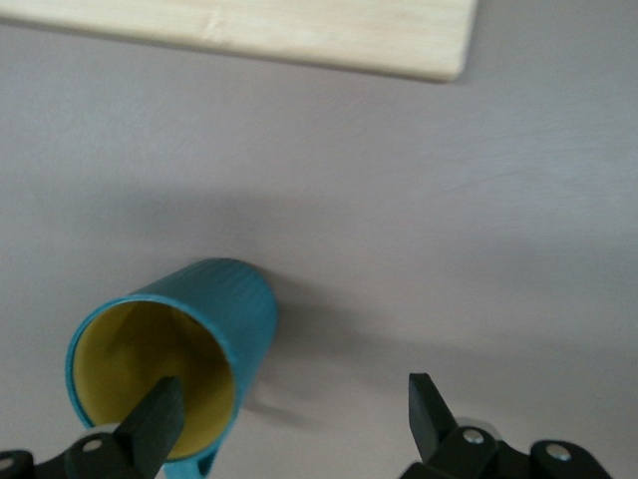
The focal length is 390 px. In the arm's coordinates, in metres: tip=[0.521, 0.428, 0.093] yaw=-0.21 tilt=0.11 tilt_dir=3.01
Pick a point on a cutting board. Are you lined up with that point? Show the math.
Cutting board: pixel (417, 39)
Spot straight below the gripper: (319, 313)
Error right in the image ≈ 0.058 m
Error up in the image ≈ 0.163 m
Image right, in the arm's axes = (cos(yaw), sin(yaw)) = (cos(-0.21), sin(-0.21)) = (0.978, -0.208)
Image up, in the arm's axes = (-sin(yaw), cos(yaw)) = (0.208, 0.978)
Move = error right × image right + error up × image up = 0.058 × (0.978, -0.208) + 0.163 × (0.208, 0.978) = (0.091, 0.147) m
Target = tip + move = (0.521, 0.428) + (0.091, 0.147) = (0.612, 0.575) m
Length of the move = √(0.091² + 0.147²) = 0.173 m
Lined up (within 0.02 m)? 0.173 ≥ 0.02, so no
